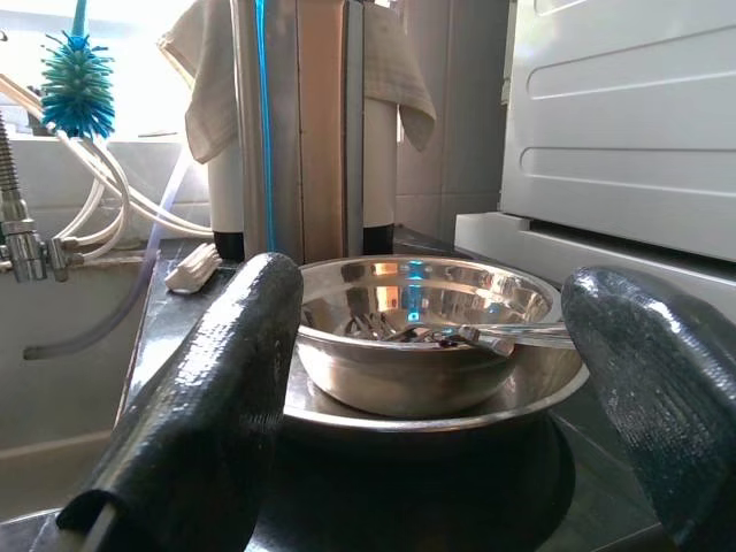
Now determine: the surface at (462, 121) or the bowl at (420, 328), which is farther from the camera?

the surface at (462, 121)

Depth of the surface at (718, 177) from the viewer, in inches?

approximately 13.5in

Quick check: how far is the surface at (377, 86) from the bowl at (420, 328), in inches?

approximately 12.5in

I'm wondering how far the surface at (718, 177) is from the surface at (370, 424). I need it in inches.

approximately 13.3in

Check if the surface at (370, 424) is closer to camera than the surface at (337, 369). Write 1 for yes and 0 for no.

1

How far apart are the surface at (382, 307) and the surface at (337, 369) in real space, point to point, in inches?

approximately 3.1in

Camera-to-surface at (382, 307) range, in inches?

approximately 10.9in

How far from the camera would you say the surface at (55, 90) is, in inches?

approximately 15.4in

